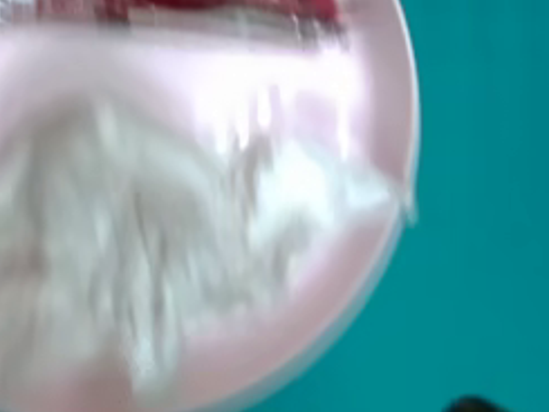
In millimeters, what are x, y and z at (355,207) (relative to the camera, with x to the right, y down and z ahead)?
(23, 0, 226)

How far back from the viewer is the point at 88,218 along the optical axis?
0.711 ft

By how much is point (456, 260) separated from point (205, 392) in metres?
0.095

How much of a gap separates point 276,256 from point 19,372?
84 mm

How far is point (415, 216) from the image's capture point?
25.0 centimetres

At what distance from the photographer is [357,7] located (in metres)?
0.224

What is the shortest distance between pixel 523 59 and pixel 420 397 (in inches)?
4.64

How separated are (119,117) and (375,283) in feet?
0.325

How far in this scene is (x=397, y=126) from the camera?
0.224 metres

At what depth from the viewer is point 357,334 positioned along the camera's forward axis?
0.246 m

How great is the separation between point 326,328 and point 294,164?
0.164ft

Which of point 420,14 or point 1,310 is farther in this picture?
point 420,14

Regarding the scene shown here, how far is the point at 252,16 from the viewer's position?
22.0 cm

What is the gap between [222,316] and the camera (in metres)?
0.222

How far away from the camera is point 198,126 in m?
0.223

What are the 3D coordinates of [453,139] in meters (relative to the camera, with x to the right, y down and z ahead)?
(0.058, -0.022, 0.253)

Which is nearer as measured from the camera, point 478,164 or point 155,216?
point 155,216

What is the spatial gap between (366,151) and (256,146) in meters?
0.033

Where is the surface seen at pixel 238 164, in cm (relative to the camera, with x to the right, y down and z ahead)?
(-1.2, -1.3, 22.5)

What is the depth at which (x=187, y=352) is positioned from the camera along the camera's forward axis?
219mm

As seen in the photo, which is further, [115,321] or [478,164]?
[478,164]
